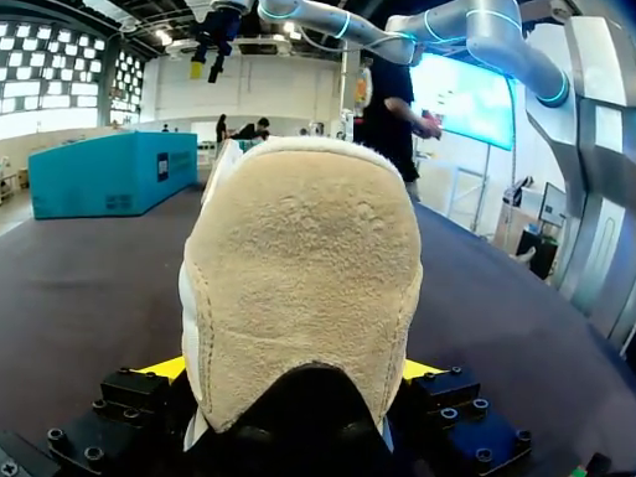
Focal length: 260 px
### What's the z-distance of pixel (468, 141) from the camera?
about 2924 mm

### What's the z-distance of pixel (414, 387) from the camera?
about 74 mm

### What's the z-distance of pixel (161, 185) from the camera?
about 432 mm

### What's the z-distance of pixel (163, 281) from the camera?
about 198 mm

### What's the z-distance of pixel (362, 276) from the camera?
about 66 mm

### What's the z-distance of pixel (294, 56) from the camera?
about 5324 mm

